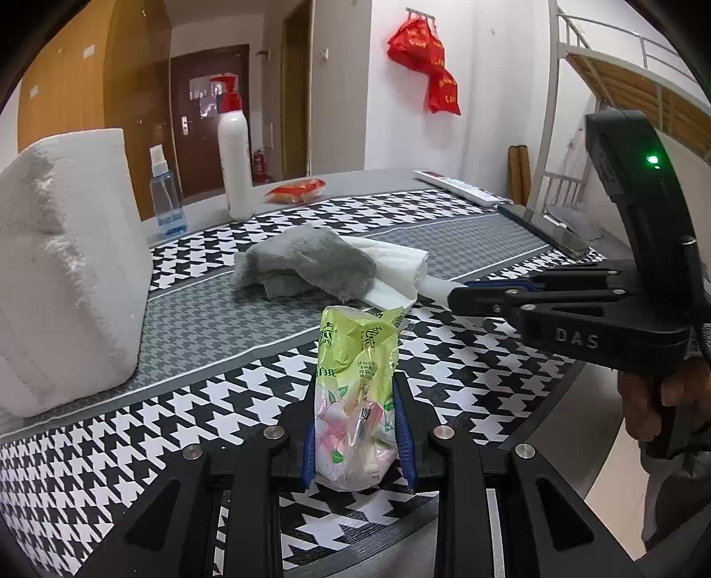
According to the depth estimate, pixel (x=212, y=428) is 0.12 meters from the camera.
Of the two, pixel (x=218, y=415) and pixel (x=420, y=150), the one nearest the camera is pixel (x=218, y=415).
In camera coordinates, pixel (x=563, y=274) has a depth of 0.14 meters.
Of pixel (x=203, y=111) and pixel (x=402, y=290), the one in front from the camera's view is pixel (x=402, y=290).
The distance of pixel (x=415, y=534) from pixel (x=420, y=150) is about 1.68 meters.
